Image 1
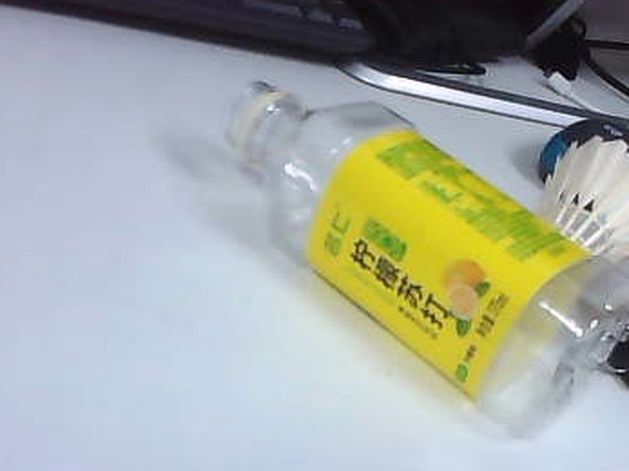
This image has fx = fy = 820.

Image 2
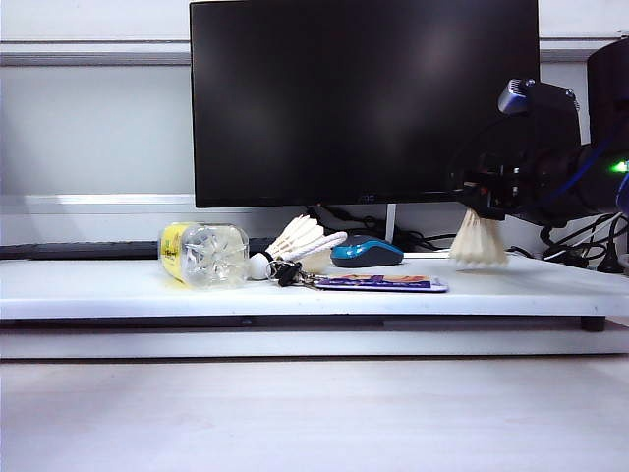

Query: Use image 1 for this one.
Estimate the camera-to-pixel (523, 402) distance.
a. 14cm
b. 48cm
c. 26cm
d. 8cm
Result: c
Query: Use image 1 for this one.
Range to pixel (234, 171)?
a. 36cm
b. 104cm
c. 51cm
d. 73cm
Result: a
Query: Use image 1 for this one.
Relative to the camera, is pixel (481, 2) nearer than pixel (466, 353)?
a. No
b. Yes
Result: a
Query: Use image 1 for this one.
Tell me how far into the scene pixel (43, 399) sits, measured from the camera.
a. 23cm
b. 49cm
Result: a
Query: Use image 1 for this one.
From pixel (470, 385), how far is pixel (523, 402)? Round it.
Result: 2cm
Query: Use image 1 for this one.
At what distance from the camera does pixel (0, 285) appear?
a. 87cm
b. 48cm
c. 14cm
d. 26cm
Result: d
